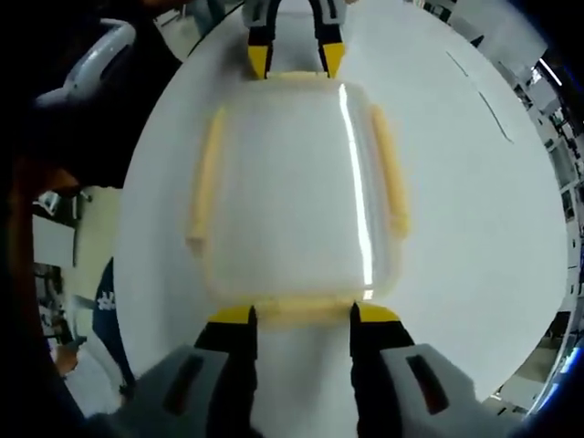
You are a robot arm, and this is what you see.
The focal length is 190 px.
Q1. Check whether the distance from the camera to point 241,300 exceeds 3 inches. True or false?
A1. true

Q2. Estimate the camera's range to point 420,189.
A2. about 5.5 inches

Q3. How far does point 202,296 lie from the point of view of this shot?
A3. about 4.8 inches

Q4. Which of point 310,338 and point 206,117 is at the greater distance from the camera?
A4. point 206,117

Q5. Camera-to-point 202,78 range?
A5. about 6.9 inches

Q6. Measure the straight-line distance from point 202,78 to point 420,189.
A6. about 11.1 inches

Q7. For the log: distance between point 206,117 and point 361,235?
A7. about 7.2 inches

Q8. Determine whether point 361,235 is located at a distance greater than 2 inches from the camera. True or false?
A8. true

